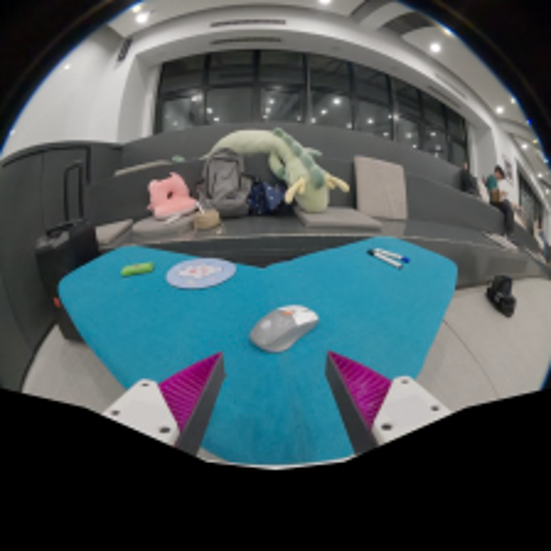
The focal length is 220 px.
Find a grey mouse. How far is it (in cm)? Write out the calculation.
Location: (279, 330)
Endpoints: (271, 313), (295, 341)
Size in the image = sqrt((295 - 271)^2 + (341 - 313)^2) = 37 px
True size: about 6.0 cm
Distance = focal length * true size / size in the image = 220 * 6.0 / 37 = 35.7 cm
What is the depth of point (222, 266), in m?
0.609
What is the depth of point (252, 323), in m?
0.390
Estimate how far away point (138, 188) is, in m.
1.224
